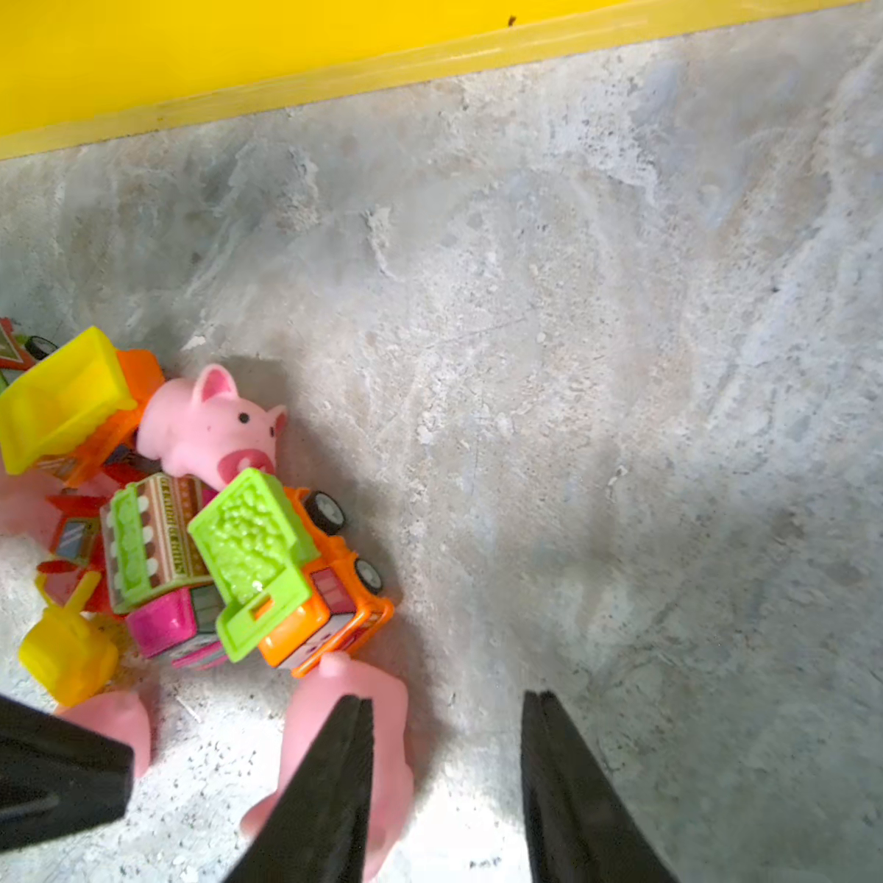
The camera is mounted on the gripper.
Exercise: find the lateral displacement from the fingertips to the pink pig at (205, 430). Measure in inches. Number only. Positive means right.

-2.5

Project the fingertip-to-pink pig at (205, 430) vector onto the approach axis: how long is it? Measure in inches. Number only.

2.3

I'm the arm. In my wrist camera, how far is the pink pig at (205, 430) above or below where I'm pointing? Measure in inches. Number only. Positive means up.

1.1

